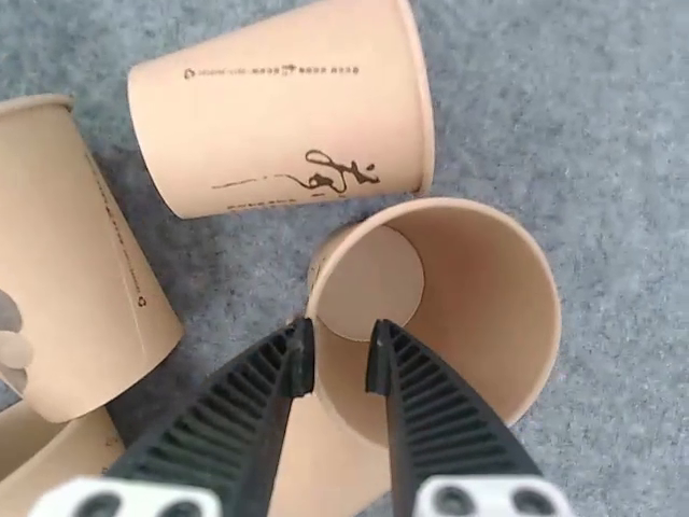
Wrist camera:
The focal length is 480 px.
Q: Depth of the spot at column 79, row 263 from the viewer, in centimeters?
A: 14.2 centimeters
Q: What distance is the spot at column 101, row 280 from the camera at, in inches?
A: 5.8 inches
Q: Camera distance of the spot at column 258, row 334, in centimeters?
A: 21.0 centimeters
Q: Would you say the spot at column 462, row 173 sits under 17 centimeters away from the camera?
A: No
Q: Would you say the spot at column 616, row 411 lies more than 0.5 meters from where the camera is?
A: No
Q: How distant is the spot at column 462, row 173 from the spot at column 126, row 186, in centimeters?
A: 14.3 centimeters
